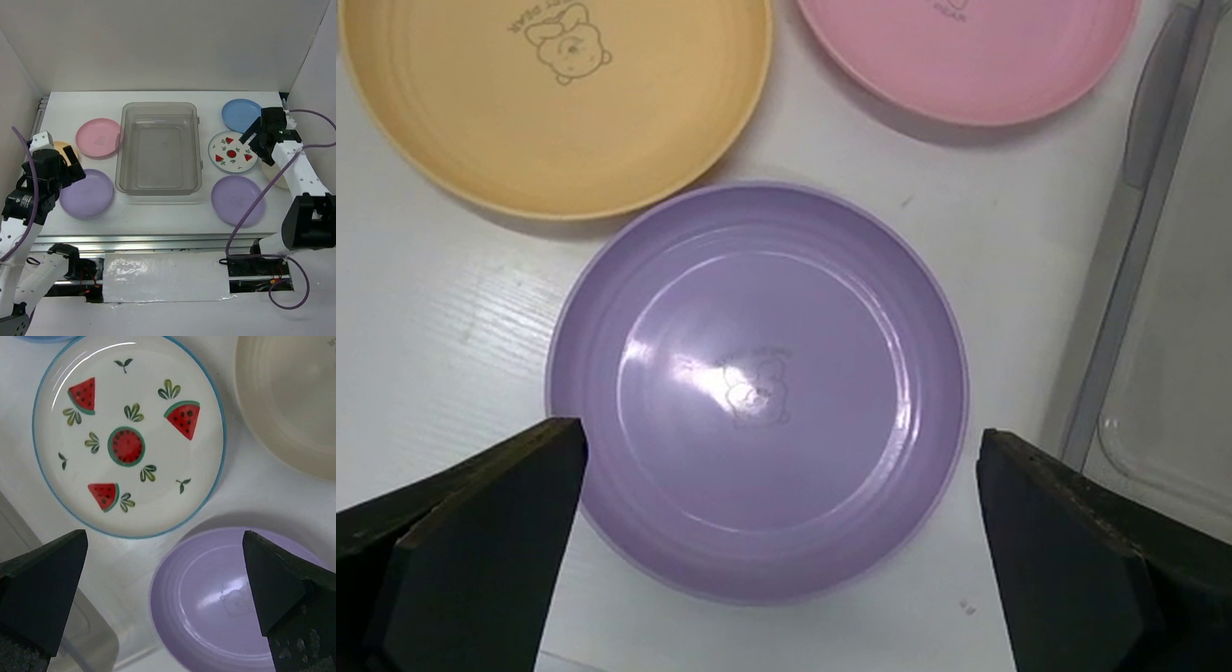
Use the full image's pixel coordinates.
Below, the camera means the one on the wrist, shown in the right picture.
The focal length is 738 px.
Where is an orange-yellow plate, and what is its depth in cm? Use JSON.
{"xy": [554, 53], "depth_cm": 36.6}
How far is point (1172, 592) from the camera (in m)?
0.071
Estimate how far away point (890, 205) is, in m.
0.386
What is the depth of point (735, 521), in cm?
35.6
